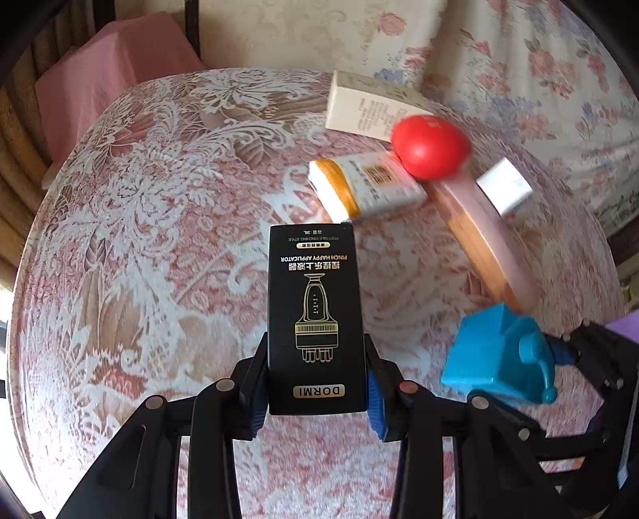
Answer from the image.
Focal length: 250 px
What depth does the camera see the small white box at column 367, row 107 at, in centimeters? 18.0 centimeters
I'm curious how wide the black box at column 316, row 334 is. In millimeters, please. 37 millimeters
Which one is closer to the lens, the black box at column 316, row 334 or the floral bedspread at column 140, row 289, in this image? The black box
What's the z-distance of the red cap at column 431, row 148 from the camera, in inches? 5.4 inches
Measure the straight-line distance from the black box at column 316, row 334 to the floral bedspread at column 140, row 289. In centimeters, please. 12.4 centimeters
